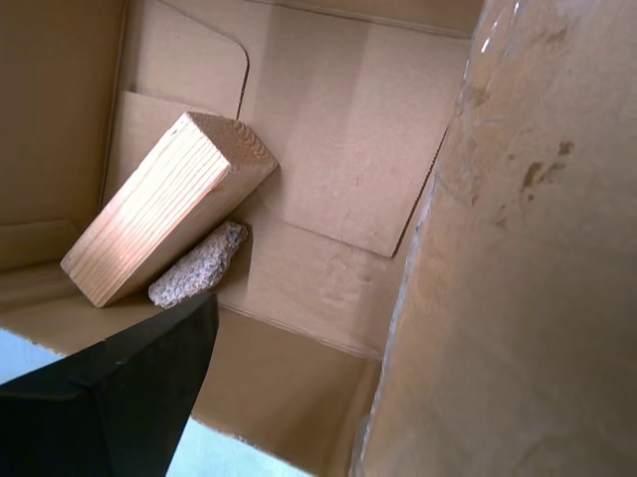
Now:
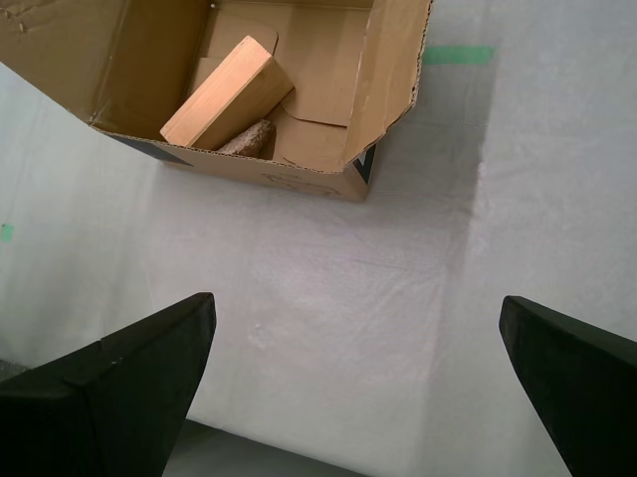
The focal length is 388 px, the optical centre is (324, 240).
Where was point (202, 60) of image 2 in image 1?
[128, 96]
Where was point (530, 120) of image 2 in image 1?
out of view
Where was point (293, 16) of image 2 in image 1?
[274, 23]
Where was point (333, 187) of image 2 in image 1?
[343, 407]
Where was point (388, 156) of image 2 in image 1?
hidden
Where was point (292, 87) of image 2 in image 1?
[274, 168]
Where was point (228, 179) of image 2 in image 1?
hidden
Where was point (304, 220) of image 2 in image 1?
hidden
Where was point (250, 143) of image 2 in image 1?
[208, 283]
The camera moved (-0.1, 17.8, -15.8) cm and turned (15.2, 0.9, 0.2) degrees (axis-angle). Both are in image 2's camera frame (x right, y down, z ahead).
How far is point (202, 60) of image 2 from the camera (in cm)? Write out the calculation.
In image 1: (128, 96)
Lens distortion: small
With the camera's turn undone = (128, 96) rotated by (-15.2, -0.9, -0.2) degrees = (132, 205)
Disparity in y = 205 − 60 = 145 px
Pixels from centre = 205 − 240 = -35 px
Depth = (focal length × move down − pixels from centre × move ahead) / disparity = (388 × 17.8 − (-35) × (-15.8)) / 145 = (6906.4 − 553) / 145 = 6353.4 / 145 = 43.8 cm
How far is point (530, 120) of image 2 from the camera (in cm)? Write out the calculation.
In image 1: out of view, so can't triangulate
Estimated depth ≈ 34.6 cm
